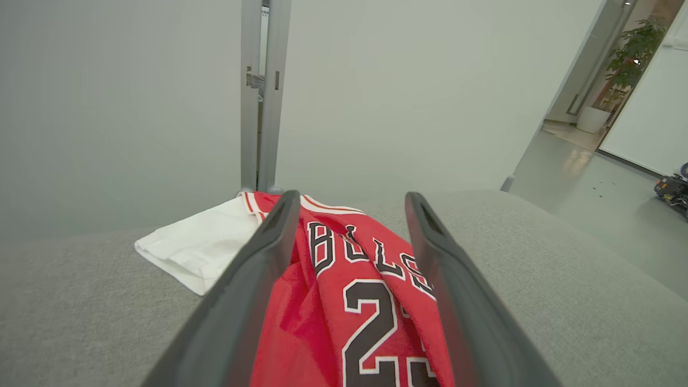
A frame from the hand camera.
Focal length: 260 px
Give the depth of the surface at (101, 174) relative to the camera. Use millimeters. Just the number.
466
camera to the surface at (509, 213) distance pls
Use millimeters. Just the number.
475
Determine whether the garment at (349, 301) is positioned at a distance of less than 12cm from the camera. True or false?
False.
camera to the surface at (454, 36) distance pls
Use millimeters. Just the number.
628
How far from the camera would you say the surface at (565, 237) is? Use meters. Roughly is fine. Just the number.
0.43
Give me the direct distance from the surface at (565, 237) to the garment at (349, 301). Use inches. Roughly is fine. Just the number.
18
